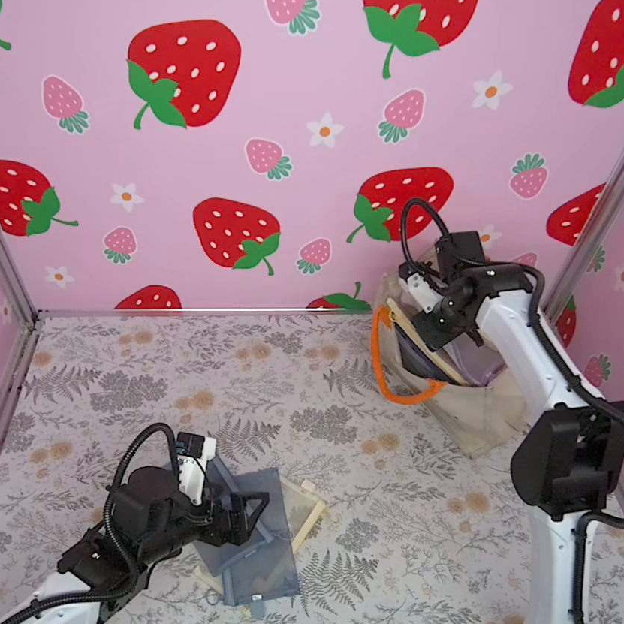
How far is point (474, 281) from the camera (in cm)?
70.7
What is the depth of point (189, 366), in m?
1.149
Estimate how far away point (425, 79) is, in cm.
89.2
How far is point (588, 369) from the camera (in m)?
1.144
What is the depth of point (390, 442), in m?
1.025
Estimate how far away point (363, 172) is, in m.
1.022
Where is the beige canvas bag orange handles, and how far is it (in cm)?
(494, 414), 91.3 cm
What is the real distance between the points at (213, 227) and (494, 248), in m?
0.587
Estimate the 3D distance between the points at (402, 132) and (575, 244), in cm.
46.9
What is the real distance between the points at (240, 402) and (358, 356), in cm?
27.6
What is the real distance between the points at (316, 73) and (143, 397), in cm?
65.8
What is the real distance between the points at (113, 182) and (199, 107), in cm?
22.6
